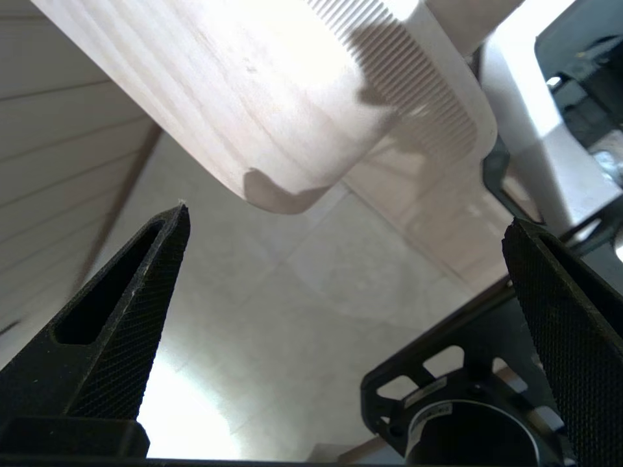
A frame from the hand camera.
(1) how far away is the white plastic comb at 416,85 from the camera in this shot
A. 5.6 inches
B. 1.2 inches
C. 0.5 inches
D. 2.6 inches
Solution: A.
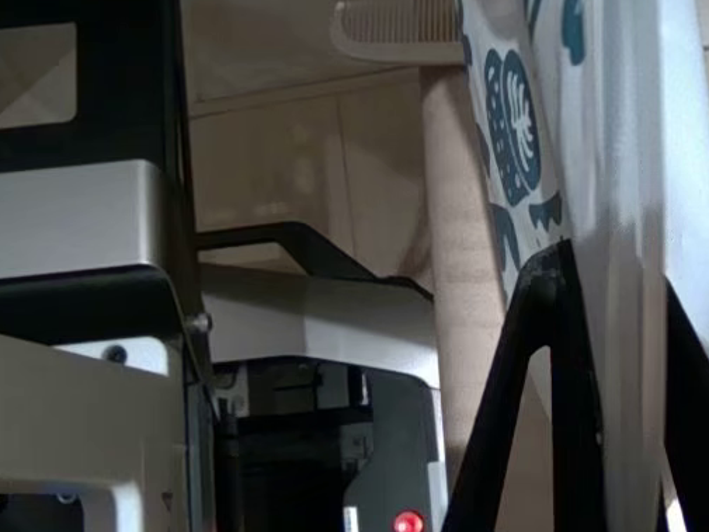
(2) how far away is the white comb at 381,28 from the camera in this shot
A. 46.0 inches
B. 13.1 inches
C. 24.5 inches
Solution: B.
